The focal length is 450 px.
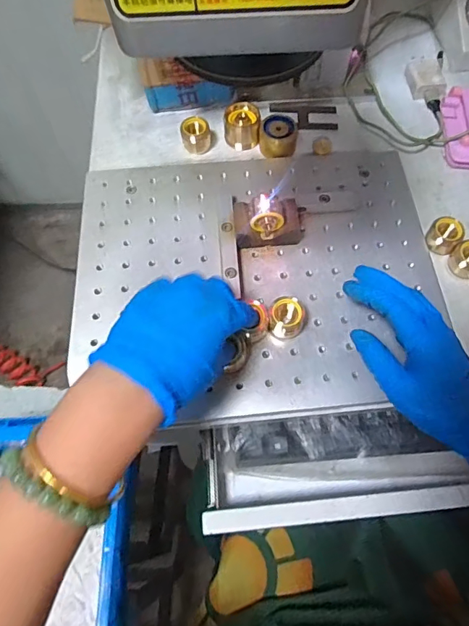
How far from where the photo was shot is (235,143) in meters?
0.493

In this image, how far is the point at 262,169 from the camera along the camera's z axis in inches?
18.84

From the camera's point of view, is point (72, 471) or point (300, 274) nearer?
point (72, 471)

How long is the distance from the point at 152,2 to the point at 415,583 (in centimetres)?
51.3

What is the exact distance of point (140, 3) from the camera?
0.151 meters

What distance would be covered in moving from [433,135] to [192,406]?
1.301 ft

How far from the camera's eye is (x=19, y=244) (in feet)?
3.742

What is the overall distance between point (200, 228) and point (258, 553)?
0.323 m

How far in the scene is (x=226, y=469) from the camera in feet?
1.475

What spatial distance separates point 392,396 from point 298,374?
0.261 ft

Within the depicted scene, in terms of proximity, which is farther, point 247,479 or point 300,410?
point 247,479

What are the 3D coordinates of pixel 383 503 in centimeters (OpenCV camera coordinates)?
(12.6, 15.7, 39.6)

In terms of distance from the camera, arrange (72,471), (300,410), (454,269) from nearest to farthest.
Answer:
(72,471)
(300,410)
(454,269)

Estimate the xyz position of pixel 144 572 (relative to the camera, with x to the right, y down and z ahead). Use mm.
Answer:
(-152, 443, 857)

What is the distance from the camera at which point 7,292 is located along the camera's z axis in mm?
1140

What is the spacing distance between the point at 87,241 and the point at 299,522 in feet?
1.040

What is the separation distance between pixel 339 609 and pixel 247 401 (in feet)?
0.700

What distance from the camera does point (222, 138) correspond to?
0.504m

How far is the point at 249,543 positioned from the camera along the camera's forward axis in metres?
0.477

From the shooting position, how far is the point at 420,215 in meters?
0.450

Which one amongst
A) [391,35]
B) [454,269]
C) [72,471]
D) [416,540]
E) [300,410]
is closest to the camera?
[72,471]

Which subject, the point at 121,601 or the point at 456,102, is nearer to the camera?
the point at 456,102

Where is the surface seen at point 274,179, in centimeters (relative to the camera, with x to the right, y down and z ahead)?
(4.4, -14.5, 47.2)
